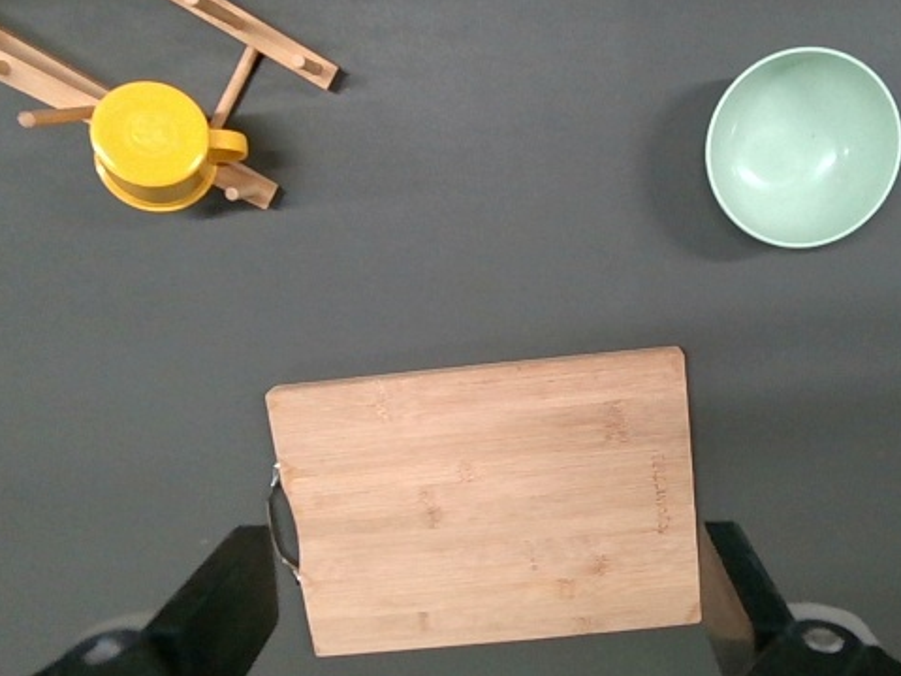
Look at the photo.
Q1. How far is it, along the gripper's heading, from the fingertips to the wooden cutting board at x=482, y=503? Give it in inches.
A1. Depth-wise, along the approach, the wooden cutting board at x=482, y=503 lies in front of the fingers by 16.3 in.

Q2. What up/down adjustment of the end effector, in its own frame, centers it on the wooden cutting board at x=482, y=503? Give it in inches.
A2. The up/down move of the end effector in its own frame that lines it up with the wooden cutting board at x=482, y=503 is 5.7 in down.

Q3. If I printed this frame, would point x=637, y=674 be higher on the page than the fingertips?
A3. No.

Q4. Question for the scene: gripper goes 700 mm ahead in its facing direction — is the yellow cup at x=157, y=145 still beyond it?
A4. No.

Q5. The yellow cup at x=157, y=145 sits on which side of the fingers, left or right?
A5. To center on the yellow cup at x=157, y=145, the arm must translate left.

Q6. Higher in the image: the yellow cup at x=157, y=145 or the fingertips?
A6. The yellow cup at x=157, y=145 is higher in the image.

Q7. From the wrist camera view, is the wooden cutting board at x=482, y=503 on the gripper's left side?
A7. Yes.

